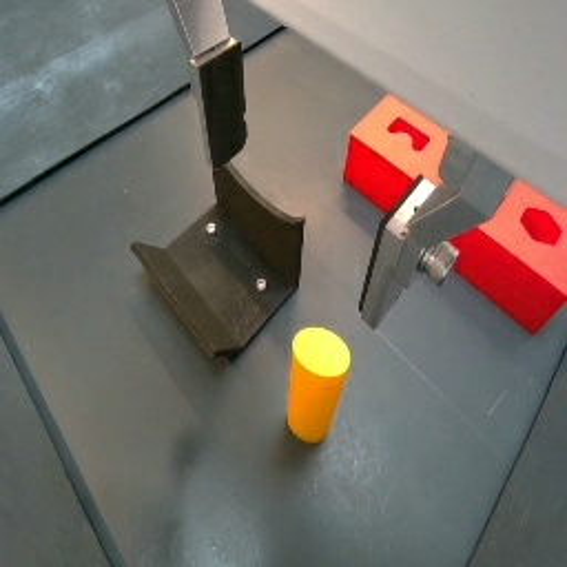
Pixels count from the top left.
What's the distance to the spot at x=246, y=275 from the camera position?
Answer:
approximately 341 mm
What's the distance to the spot at x=116, y=501 from the camera position?
Answer:
approximately 259 mm
What's the distance to the spot at x=227, y=446 from the camera position?
Answer:
approximately 278 mm
What's the distance to the spot at x=25, y=441 from the camera position?
Answer:
approximately 257 mm
What's the distance to the spot at x=29, y=162 from the camera position?
Answer:
approximately 415 mm
What's the distance to the spot at x=508, y=446 from the camera position?
Answer:
approximately 280 mm
Depth of the spot at x=165, y=74 from the viewer?
Answer:
approximately 498 mm
The spot at x=227, y=446 from the spot at x=116, y=501, distance?
Answer:
approximately 87 mm
